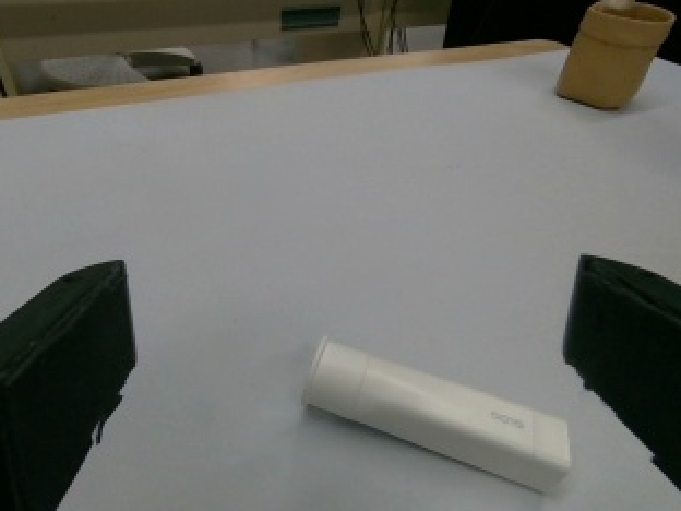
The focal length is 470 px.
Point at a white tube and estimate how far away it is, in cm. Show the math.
Position in the image: (450, 418)
Endpoints: (313, 369), (567, 461)
Span in the image = √((567 − 313)² + (461 − 369)²) = 270 px
True span ≈ 8.9 cm
Distance = focal length × true span ÷ span in the image = 470 × 8.9 ÷ 270 = 15.5 cm
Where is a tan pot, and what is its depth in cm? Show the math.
Position in the image: (618, 38)
Endpoints: (577, 35), (648, 70)
Span in the image = √((648 − 577)² + (70 − 35)²) = 79 px
True span ≈ 6.6 cm
Distance = focal length × true span ÷ span in the image = 470 × 6.6 ÷ 79 = 39.3 cm
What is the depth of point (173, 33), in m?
1.30
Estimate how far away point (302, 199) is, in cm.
28.2
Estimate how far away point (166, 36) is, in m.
1.30
